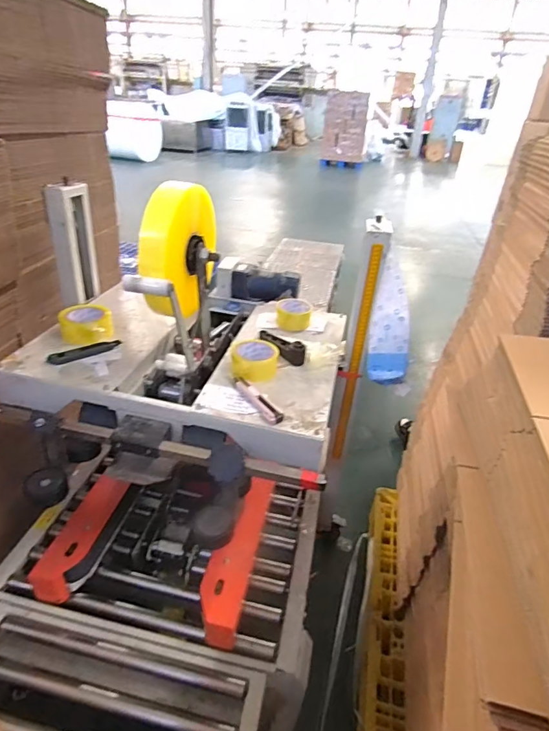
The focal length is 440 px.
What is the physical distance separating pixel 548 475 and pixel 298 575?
70.9 centimetres

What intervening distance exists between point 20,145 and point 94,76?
1.338 feet

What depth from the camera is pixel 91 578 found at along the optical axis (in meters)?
1.006

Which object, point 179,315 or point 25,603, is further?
point 25,603

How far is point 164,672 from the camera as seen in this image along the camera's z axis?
91.9cm

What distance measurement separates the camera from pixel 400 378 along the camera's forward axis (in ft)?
3.380

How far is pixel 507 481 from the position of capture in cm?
60.4

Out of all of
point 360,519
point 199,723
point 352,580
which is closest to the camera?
point 199,723

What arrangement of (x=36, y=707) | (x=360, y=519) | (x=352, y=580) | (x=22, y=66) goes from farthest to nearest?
(x=360, y=519) → (x=352, y=580) → (x=36, y=707) → (x=22, y=66)

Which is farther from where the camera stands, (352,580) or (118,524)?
(352,580)

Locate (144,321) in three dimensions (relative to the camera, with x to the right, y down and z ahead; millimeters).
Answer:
(-329, -113, 1120)

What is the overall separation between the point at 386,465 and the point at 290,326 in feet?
4.394

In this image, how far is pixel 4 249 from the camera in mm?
1019

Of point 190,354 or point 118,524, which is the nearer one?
point 190,354

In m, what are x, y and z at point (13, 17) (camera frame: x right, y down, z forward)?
(-0.579, -0.775, 0.973)

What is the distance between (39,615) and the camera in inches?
36.20

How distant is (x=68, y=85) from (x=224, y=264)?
631mm

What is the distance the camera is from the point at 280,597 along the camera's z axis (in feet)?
3.333

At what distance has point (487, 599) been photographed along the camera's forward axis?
1.751ft

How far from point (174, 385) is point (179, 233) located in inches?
13.90

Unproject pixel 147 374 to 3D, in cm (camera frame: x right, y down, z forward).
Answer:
(-28.0, 1.9, 97.5)

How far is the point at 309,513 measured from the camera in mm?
1221

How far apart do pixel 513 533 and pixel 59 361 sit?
0.852 metres
